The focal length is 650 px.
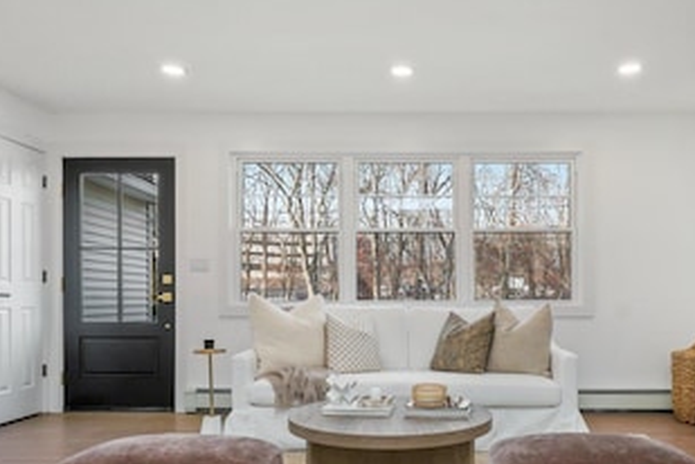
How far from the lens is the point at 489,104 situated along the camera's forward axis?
16.8 feet

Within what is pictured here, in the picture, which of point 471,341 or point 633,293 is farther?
point 633,293

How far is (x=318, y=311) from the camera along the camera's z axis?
4.49 m

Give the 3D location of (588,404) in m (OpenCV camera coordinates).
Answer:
(1.96, 1.40, 5.01)

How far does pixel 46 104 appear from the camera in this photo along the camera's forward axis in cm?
551

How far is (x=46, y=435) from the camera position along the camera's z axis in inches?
178

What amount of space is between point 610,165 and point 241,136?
301 cm

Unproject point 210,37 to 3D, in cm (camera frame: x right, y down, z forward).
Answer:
(-76, -109, 402)

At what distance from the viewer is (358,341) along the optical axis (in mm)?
4271

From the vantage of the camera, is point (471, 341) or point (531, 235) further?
point (531, 235)

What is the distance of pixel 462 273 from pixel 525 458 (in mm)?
3549

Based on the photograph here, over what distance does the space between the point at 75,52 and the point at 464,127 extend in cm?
282

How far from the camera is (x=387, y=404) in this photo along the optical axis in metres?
2.99

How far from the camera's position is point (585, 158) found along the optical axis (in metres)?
5.26

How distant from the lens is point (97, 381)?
18.0ft

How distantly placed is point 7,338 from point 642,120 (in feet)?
17.0

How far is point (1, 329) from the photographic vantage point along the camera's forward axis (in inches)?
197

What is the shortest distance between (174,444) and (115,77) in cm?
346

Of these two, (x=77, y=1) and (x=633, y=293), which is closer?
(x=77, y=1)

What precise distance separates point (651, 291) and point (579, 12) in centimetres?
259

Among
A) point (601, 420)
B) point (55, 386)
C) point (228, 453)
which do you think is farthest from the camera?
point (55, 386)

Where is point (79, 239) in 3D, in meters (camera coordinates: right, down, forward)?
(-2.15, 0.10, 5.64)

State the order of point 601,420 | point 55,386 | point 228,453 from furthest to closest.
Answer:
1. point 55,386
2. point 601,420
3. point 228,453
